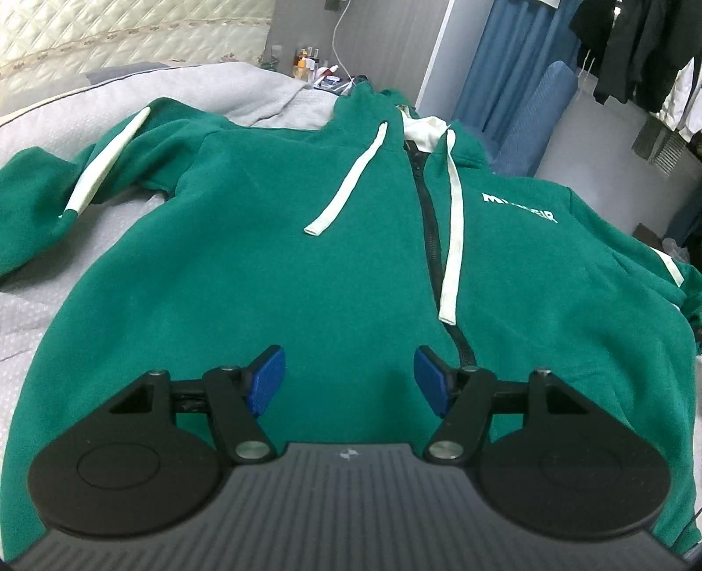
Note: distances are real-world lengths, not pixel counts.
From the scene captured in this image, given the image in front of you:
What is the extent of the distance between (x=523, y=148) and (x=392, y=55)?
675 millimetres

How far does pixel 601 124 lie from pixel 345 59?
1.64 meters

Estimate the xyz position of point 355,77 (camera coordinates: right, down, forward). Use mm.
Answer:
(10, -771, 1130)

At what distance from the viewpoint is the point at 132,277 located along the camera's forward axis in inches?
6.80

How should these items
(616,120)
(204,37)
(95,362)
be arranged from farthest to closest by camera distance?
(616,120) → (204,37) → (95,362)

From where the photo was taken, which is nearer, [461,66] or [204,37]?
[204,37]

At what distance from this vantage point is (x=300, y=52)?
3.546ft

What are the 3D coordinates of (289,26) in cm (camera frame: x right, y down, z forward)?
(-23.5, -92.4, 95.9)

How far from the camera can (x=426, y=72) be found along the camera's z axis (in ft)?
3.68

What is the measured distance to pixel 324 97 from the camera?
0.57 meters

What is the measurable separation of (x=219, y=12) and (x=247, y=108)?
0.53 meters

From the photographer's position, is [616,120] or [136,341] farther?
[616,120]

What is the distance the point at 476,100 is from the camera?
1.79 meters

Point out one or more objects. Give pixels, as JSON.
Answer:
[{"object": "bed", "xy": [35, 316]}, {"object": "green hoodie", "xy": [245, 263]}]

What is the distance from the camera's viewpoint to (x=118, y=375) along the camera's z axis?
5.66 inches

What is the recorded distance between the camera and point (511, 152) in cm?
119.1

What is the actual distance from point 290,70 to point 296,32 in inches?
6.51

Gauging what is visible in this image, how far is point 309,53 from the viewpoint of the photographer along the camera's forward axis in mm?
1109
